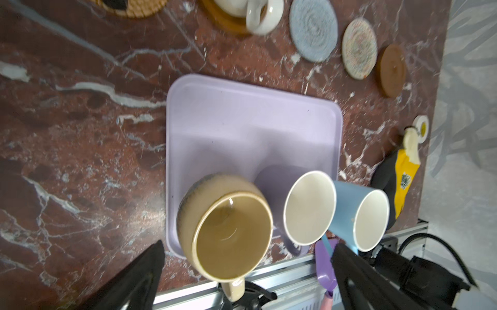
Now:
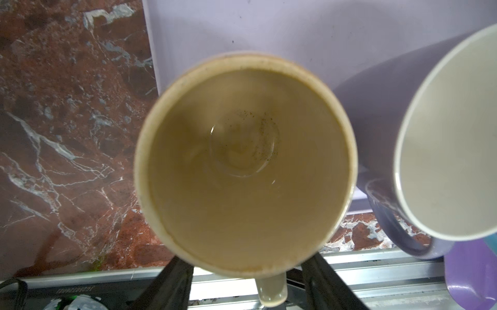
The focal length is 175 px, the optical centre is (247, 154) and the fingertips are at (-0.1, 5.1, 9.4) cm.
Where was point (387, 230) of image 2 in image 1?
[287, 246]
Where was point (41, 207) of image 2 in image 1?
[26, 258]
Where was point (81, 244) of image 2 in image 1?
[60, 290]
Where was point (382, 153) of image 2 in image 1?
[279, 212]
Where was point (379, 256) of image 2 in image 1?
[285, 264]
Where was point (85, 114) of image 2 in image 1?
[99, 178]
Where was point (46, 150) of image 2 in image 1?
[52, 207]
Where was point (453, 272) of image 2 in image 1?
[319, 268]
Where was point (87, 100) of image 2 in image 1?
[104, 169]
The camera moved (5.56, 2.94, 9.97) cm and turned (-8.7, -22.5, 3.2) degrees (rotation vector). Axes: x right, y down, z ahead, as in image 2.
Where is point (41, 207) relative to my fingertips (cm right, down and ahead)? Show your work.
Match in image 1: (26, 258)
Lens distortion: small
Corrected for the turn = (26, 258) rotated by (8.7, 22.5, -3.2) degrees = (160, 208)
Shift in x = 160 - 41 = 119 px
Pixels from centre = 160 - 247 = -87 px
Depth = (focal length · move right - pixels from centre · move ahead) / shift = (175 · 5.56 - (-87) · 9.97) / 119 = (973 - (-867.39)) / 119 = 1840.39 / 119 = 15.5 cm
Right of the camera ≈ -18.4 cm
Down from the camera ≈ 4.4 cm
Offset = (right, down, depth) - fingertips = (-18.4, 4.4, 15.5) - (-0.1, 5.1, 9.4) = (-18.3, -0.7, 6.1) cm
Between the fingers? no
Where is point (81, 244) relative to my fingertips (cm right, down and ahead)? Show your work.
Match in image 1: (60, 290)
Lens distortion: small
Corrected for the turn = (60, 290) rotated by (8.7, 22.5, -3.2) degrees = (180, 232)
Shift in x = 180 - 81 = 99 px
Pixels from centre = 180 - 247 = -67 px
Depth = (focal length · move right - pixels from centre · move ahead) / shift = (175 · 5.56 - (-67) · 9.97) / 99 = (973 - (-667.99)) / 99 = 1640.99 / 99 = 16.6 cm
Right of the camera ≈ -15.9 cm
Down from the camera ≈ 8.0 cm
Offset = (right, down, depth) - fingertips = (-15.9, 8.0, 16.6) - (-0.1, 5.1, 9.4) = (-15.8, 2.9, 7.2) cm
Between the fingers? no
